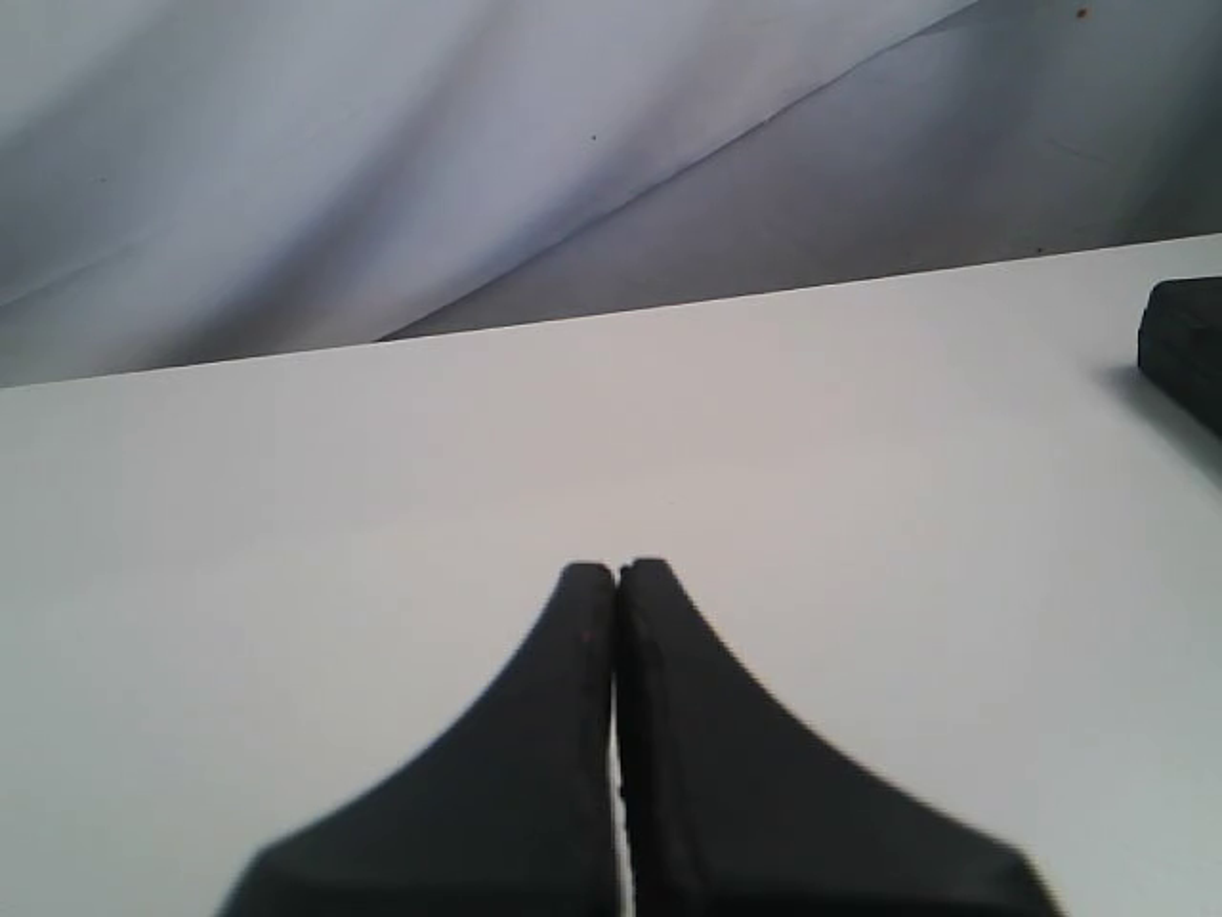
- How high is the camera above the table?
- Approx. 28.0 centimetres.
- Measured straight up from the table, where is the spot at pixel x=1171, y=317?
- Approx. 5.0 centimetres.
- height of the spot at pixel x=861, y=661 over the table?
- Approx. 0.0 centimetres.
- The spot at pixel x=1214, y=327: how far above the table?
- Approx. 5.7 centimetres.
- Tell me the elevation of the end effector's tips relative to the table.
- Approx. 19.3 centimetres.
